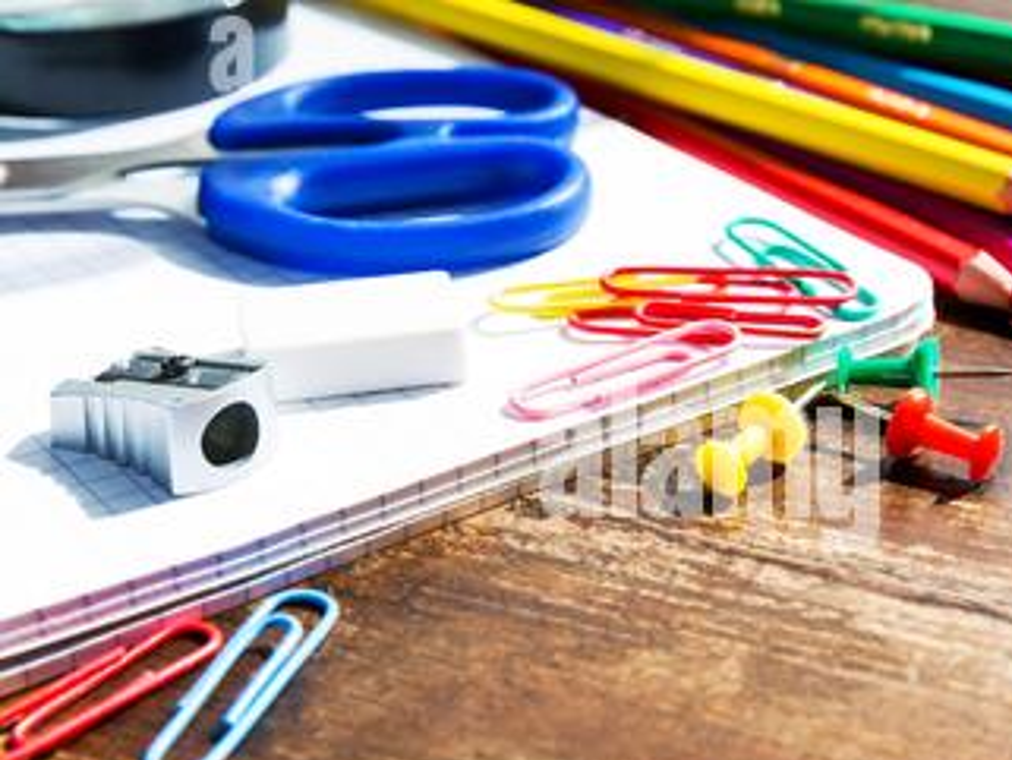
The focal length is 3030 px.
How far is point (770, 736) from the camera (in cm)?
30.9
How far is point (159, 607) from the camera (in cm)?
32.2
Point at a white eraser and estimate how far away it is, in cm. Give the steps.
Pixel: (357, 335)
Edge pixels: (244, 339), (465, 332)
Apparent size = √((465 - 244)² + (339 - 332)²) = 221 px
True size ≈ 2.6 cm
Depth = focal length · true size / apparent size = 3030 · 2.6 / 221 = 35.6 cm
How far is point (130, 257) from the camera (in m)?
0.39
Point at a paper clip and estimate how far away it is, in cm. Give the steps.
Pixel: (695, 313)
Edge pixels: (569, 316), (824, 323)
Apparent size = √((824 - 569)² + (323 - 316)²) = 255 px
True size ≈ 3.1 cm
Depth = focal length · true size / apparent size = 3030 · 3.1 / 255 = 36.8 cm
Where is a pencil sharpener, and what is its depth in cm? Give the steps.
Pixel: (171, 417)
Edge pixels: (52, 414), (275, 420)
Apparent size = √((275 - 52)² + (420 - 414)²) = 223 px
True size ≈ 2.5 cm
Depth = focal length · true size / apparent size = 3030 · 2.5 / 223 = 34.0 cm
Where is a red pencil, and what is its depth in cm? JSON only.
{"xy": [843, 209], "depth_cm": 40.9}
